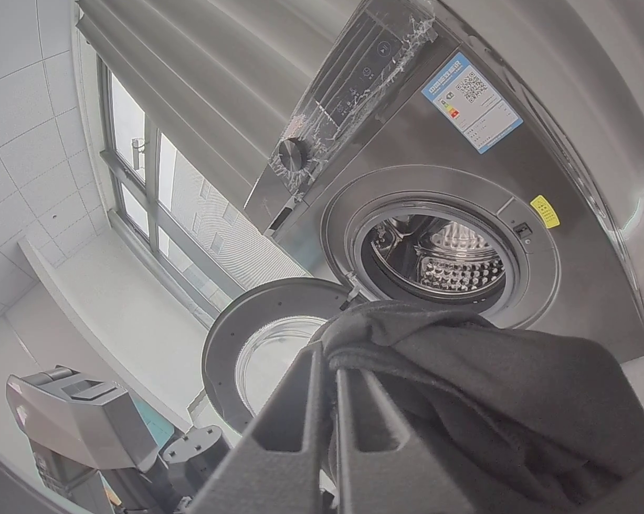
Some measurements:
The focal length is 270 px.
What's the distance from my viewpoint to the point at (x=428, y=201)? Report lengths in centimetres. 39.0 cm
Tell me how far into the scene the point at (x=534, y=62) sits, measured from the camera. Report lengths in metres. 0.424 m
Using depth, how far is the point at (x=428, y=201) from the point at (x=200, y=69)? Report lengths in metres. 1.080 m
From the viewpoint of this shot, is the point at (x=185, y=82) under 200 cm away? Yes
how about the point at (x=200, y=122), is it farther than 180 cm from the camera No
